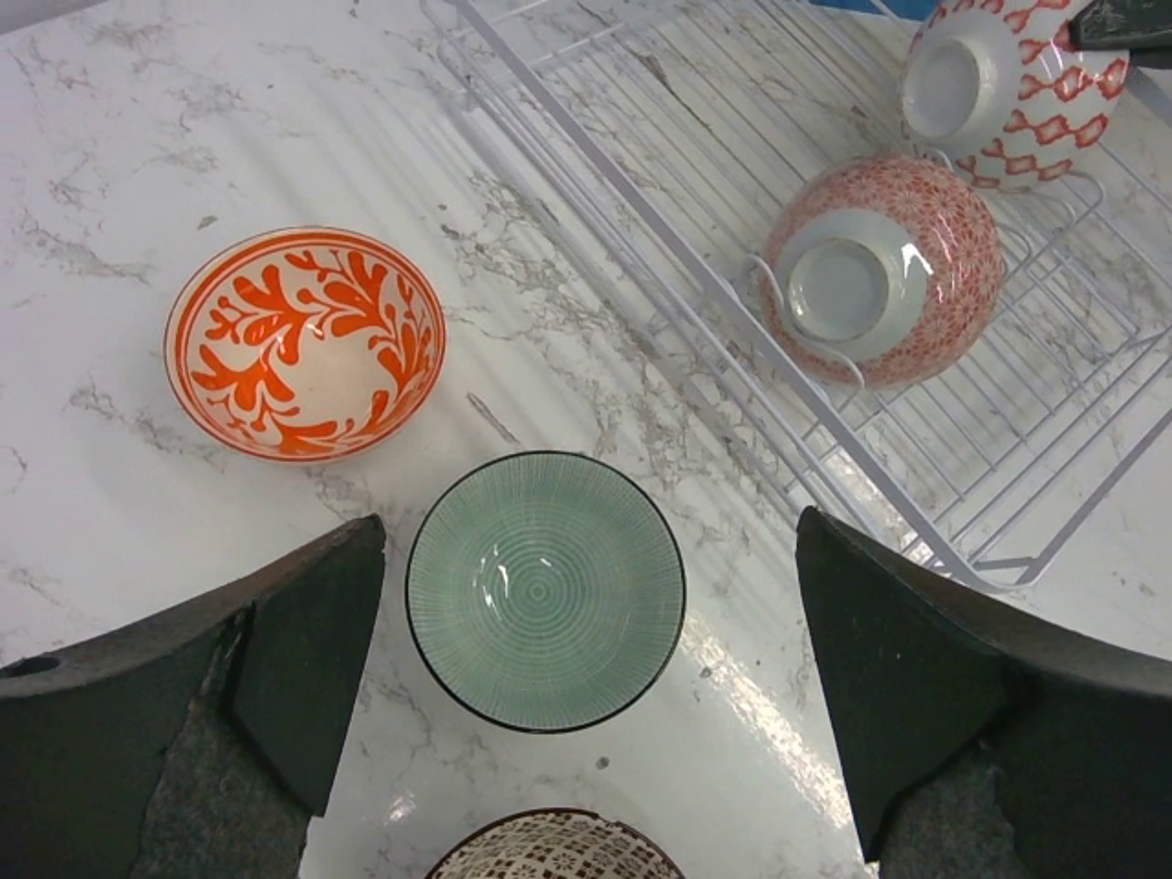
- Set the gripper width for the green ribbed bowl near (x=542, y=568): how wide is it? Roughly is fine. Tell me briefly.
- roughly 111 millimeters
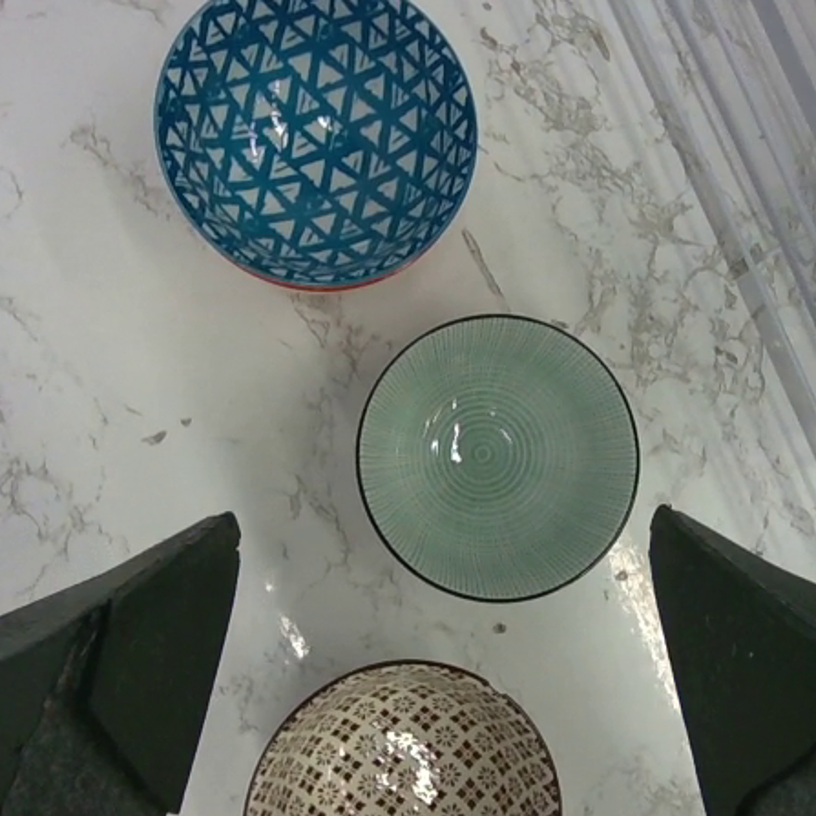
- Set the gripper width for the green bowl near (x=499, y=451): how wide is it? Roughly is fine. Tell me briefly.
- roughly 111 millimeters
